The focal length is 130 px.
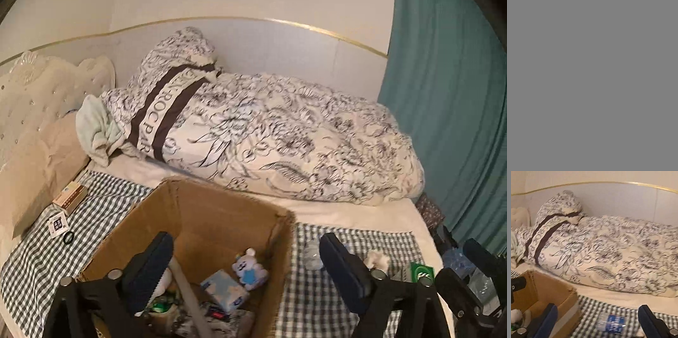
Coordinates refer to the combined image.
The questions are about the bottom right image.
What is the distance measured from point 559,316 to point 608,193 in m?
1.180

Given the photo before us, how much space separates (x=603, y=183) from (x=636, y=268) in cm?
98.4

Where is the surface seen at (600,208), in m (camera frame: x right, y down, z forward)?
(0.061, -0.474, 1.240)

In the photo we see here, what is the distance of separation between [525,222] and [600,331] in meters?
1.788

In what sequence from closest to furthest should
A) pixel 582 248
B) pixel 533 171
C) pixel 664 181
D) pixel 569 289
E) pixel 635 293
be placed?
pixel 569 289
pixel 635 293
pixel 582 248
pixel 664 181
pixel 533 171

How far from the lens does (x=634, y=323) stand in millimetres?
376

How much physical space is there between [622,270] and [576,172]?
1.235 meters

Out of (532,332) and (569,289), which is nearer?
(532,332)

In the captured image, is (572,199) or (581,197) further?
(581,197)

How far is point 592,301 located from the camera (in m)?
0.492

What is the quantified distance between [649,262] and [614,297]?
224 mm

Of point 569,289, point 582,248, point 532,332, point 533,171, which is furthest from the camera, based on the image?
point 533,171

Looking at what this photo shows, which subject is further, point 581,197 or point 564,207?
point 581,197

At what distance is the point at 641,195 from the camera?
103.3cm

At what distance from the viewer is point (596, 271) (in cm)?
54.6

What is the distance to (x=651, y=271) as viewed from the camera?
50.9 cm

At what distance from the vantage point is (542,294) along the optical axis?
447 mm

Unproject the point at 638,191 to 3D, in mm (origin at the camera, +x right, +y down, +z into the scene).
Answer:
(392, -596, 1031)

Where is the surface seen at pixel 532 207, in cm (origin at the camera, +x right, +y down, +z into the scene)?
(-88.3, -70.7, 160.9)

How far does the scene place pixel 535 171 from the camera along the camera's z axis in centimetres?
138.6

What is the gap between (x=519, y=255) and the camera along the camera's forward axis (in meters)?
0.763

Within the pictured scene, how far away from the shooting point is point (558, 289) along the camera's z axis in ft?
1.238

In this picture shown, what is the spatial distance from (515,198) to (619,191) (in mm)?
1418
